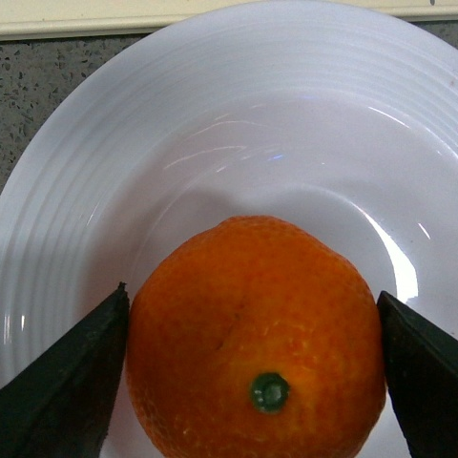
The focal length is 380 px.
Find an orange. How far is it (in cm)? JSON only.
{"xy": [256, 339], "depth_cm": 7.8}
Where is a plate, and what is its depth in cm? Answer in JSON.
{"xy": [288, 143], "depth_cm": 14.1}
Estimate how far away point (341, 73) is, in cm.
13.4
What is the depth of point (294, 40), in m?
0.128
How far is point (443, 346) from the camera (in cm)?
7.7
